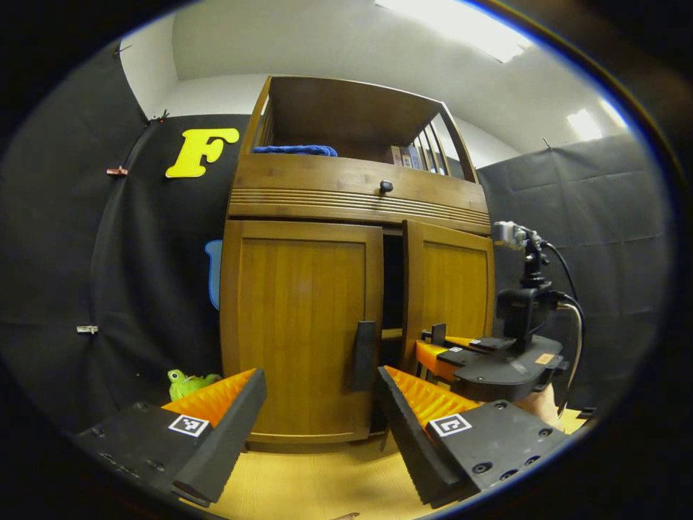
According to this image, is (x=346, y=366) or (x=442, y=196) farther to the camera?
(x=442, y=196)

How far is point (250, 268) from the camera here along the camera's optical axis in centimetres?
35.3

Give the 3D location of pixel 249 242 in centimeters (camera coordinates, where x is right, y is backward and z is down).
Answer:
(-16.0, -35.7, -3.4)

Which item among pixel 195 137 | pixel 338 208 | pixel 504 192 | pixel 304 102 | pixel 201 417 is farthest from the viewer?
pixel 504 192

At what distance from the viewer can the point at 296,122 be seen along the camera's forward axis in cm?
73.8

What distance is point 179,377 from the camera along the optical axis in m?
0.383

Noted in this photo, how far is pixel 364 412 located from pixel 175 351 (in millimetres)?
755

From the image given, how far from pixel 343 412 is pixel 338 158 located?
1.894 feet

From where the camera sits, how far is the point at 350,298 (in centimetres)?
38.9

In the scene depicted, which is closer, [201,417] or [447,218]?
[201,417]

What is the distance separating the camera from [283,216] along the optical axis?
0.376 metres

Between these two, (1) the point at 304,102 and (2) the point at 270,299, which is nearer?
(2) the point at 270,299

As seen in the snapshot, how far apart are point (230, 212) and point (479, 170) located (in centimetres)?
164.5

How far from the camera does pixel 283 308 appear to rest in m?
0.360

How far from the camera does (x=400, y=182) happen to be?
44.4 cm

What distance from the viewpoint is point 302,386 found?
35.1 cm

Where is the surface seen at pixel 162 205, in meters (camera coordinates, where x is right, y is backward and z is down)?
(-0.712, -0.672, -0.252)

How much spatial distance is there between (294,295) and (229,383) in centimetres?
25.9

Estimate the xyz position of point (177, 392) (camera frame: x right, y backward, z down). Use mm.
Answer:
(-382, -345, 357)

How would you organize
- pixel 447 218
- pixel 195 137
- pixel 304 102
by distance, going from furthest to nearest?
pixel 195 137, pixel 304 102, pixel 447 218

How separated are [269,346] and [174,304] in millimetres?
610

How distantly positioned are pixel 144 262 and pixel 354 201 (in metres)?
0.806

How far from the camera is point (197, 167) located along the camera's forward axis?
0.749m
